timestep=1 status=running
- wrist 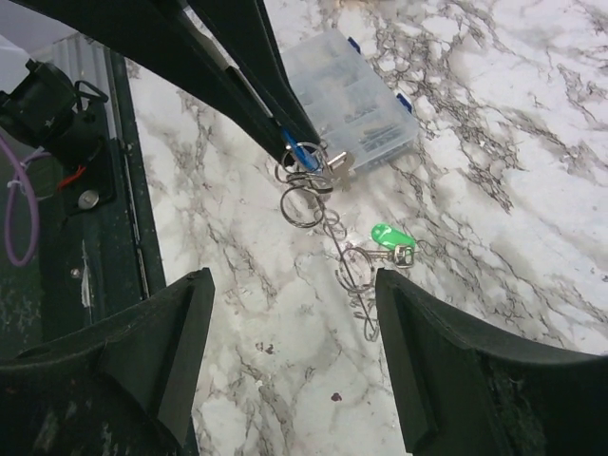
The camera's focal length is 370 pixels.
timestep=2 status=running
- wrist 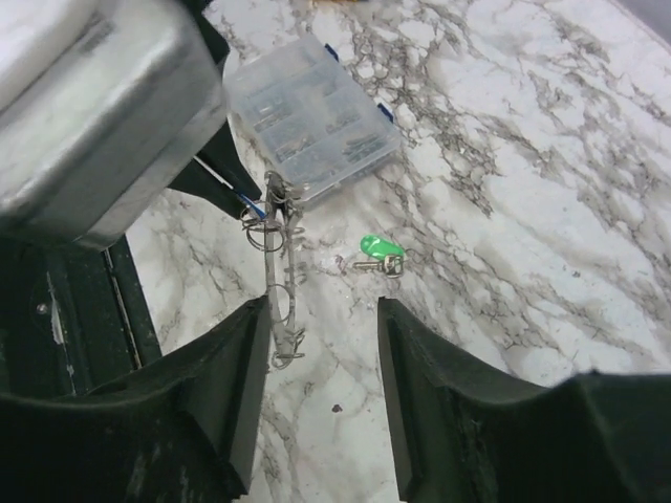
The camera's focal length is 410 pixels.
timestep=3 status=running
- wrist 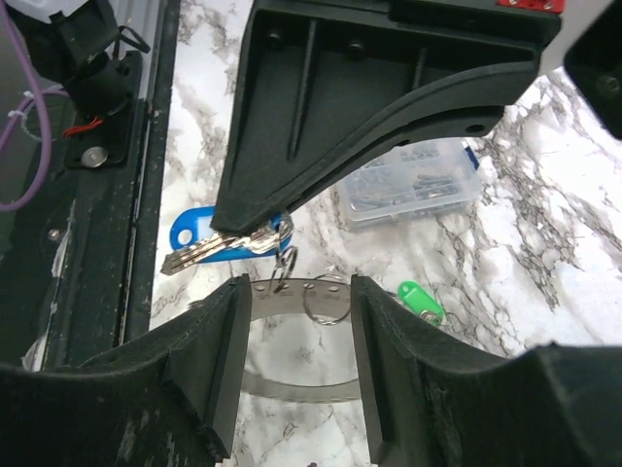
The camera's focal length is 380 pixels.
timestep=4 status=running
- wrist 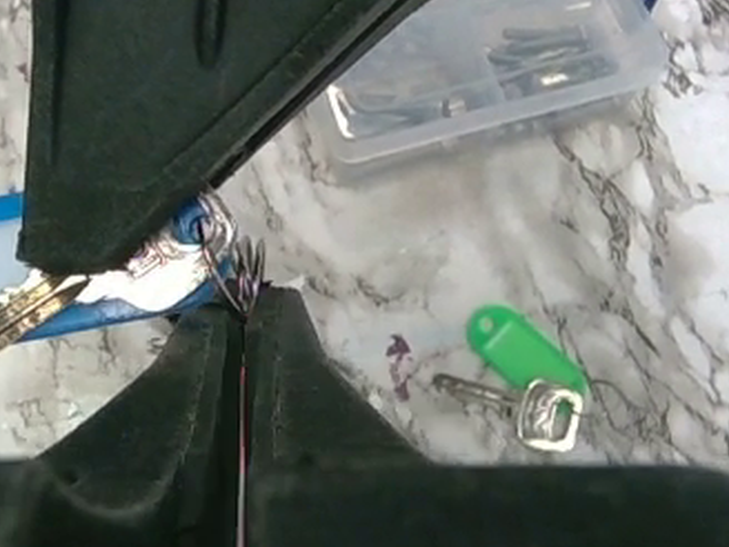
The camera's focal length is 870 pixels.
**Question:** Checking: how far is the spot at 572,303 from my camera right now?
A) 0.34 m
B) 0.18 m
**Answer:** A) 0.34 m

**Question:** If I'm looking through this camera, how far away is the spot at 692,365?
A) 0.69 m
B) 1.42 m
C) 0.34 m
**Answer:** C) 0.34 m

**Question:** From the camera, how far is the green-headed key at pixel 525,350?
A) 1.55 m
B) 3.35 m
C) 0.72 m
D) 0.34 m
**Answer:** D) 0.34 m

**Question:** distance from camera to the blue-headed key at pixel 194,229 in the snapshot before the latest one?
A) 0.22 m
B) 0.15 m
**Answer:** B) 0.15 m

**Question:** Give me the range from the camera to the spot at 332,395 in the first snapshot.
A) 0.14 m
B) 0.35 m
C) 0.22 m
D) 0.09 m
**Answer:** B) 0.35 m

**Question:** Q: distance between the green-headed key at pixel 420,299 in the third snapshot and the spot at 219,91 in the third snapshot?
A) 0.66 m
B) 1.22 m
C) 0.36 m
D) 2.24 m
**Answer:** C) 0.36 m

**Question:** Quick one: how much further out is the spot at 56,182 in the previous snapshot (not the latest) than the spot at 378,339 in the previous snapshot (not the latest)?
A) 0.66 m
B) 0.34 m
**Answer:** B) 0.34 m

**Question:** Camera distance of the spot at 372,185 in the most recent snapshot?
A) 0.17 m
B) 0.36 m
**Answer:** B) 0.36 m

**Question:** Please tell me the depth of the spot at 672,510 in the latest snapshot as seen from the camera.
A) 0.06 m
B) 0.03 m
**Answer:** B) 0.03 m

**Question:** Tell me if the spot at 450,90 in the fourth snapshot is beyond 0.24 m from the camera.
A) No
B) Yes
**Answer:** B) Yes

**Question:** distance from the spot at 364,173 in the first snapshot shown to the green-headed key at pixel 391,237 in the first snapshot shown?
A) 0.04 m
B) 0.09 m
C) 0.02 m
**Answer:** B) 0.09 m

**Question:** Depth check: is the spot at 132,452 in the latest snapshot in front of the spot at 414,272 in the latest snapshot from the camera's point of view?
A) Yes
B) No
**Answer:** A) Yes

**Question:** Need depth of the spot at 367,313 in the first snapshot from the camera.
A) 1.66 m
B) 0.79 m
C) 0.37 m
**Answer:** C) 0.37 m

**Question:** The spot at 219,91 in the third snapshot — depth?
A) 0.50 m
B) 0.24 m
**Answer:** A) 0.50 m

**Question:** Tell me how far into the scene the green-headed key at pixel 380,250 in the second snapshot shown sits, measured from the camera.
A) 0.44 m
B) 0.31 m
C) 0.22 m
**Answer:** A) 0.44 m

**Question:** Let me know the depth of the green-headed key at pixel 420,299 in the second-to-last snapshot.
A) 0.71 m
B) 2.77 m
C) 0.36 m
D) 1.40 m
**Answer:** C) 0.36 m

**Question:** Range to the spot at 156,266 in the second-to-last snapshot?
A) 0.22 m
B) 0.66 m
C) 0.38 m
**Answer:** C) 0.38 m

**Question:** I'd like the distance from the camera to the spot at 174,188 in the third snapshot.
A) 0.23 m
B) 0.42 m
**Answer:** B) 0.42 m

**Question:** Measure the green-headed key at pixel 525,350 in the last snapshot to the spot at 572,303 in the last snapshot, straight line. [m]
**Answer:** 0.03 m

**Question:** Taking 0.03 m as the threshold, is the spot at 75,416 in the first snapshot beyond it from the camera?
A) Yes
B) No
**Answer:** A) Yes

